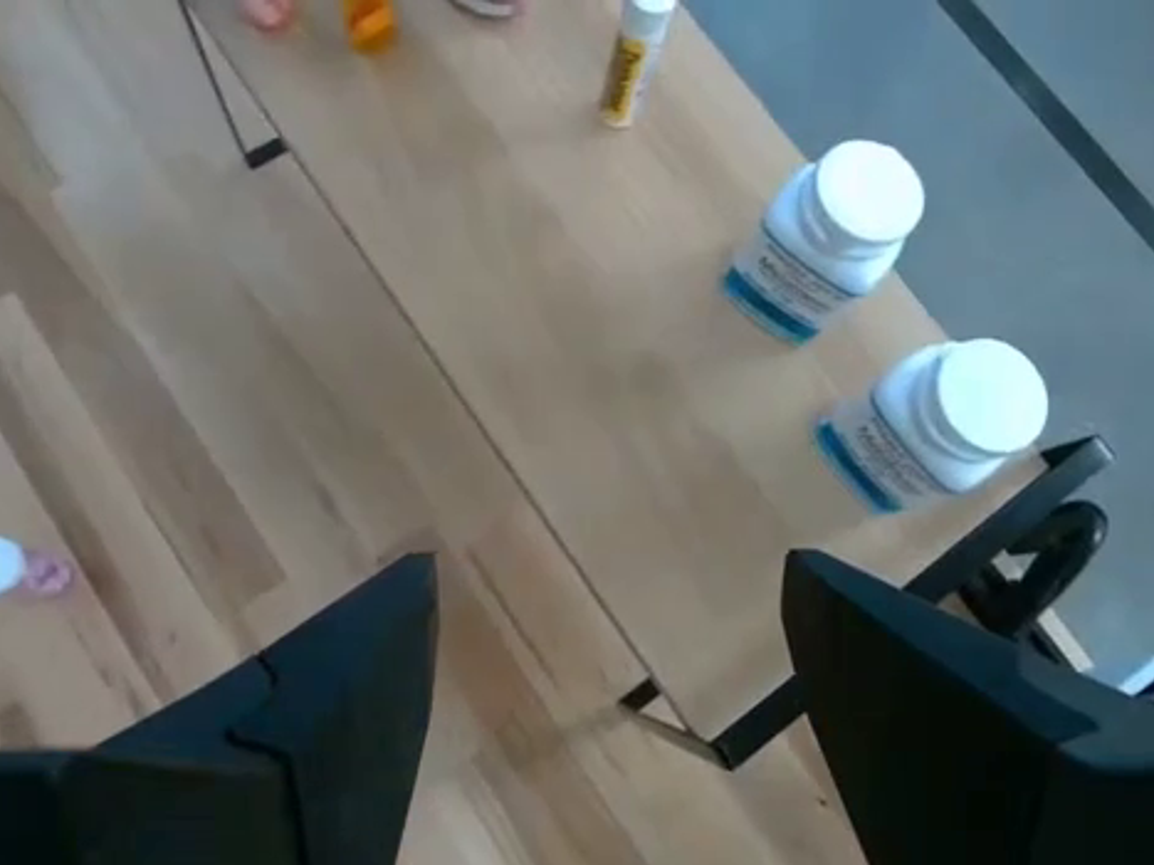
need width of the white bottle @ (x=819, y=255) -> 4.9 cm
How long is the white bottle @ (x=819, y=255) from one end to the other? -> 8.5 cm
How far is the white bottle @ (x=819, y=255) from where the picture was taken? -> 28.4 cm
